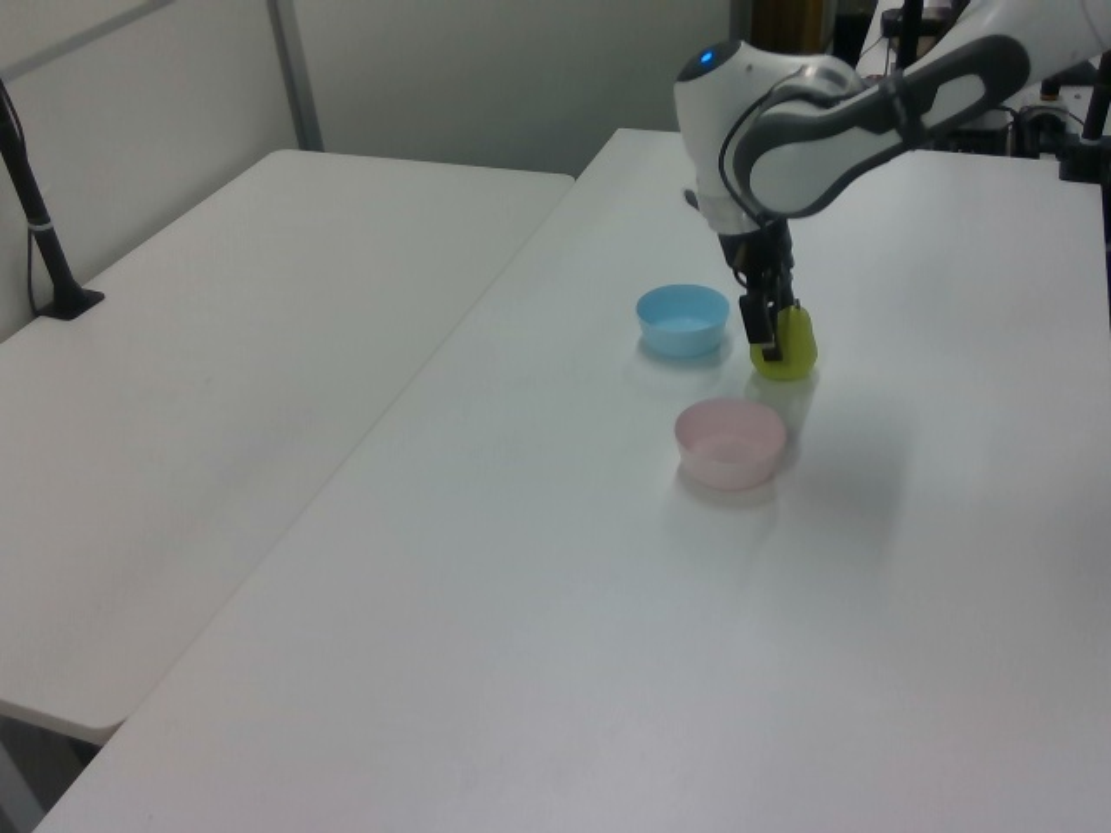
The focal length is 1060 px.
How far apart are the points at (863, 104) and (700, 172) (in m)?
0.22
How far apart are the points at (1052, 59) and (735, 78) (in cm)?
27.8
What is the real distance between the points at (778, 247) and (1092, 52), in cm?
35.1
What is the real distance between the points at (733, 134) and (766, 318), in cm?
20.6
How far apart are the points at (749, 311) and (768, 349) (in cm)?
6.6
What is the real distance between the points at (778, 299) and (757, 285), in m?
0.03
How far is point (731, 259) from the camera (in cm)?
114.8
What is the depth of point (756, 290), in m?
1.14
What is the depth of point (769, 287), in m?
1.16
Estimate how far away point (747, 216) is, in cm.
109.1
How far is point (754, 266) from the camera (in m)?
1.14
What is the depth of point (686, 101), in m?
1.03
